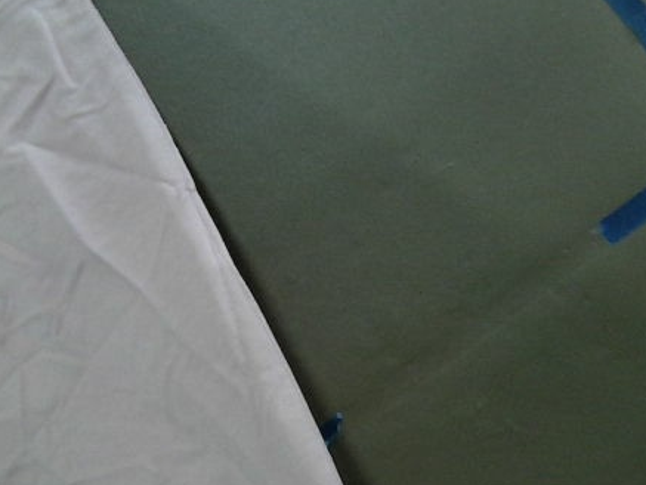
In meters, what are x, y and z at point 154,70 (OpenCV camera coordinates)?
(-0.070, -0.071, 0.288)

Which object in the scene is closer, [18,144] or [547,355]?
[547,355]

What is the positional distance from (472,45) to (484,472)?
0.538 feet

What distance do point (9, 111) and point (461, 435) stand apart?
0.230 m

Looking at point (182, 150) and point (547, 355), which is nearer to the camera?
point (547, 355)

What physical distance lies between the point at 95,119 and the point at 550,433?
8.70 inches

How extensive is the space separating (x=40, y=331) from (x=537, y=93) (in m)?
0.222

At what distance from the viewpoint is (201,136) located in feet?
0.925

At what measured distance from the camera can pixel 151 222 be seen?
0.921ft

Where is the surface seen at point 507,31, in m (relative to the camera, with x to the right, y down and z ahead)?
(0.071, -0.081, 0.268)

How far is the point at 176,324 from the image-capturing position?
0.896ft

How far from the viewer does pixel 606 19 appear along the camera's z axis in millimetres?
262

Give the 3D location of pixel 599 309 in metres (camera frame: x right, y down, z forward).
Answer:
(0.103, 0.025, 0.253)

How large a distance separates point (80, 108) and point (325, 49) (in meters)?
0.106

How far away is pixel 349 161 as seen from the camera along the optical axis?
0.272m

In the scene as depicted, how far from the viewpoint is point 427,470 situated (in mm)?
257

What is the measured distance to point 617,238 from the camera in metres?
0.254

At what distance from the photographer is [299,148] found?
27.6 centimetres

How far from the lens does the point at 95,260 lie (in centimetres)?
28.4

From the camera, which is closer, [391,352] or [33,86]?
[391,352]

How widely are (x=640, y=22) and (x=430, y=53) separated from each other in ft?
0.258
